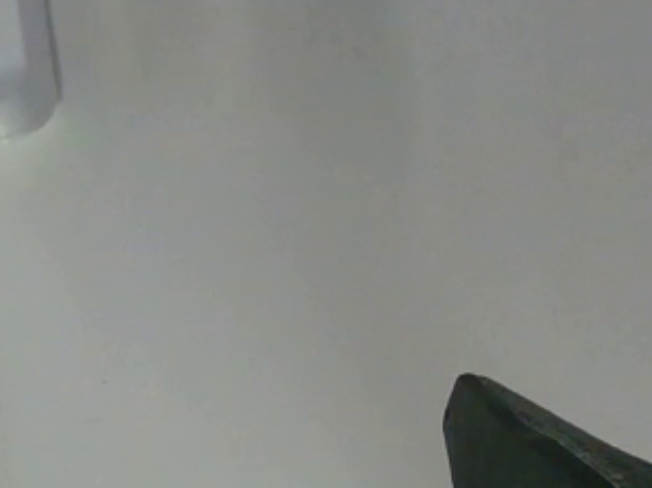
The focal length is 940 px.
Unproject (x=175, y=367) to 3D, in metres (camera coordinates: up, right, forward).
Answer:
(-0.037, -0.046, 0.280)

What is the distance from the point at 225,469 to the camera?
10.67 inches

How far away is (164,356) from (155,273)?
1.02 inches

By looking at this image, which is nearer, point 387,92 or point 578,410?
point 578,410

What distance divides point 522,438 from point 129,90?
21.6cm

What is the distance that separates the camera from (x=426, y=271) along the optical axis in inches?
10.72

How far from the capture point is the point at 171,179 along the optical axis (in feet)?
0.963

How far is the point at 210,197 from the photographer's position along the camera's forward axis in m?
0.289

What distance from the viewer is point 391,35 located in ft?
0.948

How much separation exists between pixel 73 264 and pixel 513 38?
14.9cm

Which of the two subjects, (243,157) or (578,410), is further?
(243,157)

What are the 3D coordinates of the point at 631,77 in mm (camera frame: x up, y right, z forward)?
(45, 82, 273)

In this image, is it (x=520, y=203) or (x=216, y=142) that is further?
(x=216, y=142)

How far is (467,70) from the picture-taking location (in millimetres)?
282

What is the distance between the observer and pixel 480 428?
0.136m

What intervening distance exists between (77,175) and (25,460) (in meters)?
0.093

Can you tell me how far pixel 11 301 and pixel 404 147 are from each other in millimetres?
133

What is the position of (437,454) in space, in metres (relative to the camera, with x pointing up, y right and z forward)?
(-0.058, 0.029, 0.261)

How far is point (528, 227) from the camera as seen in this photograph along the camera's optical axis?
270 mm

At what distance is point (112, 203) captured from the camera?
0.970 ft
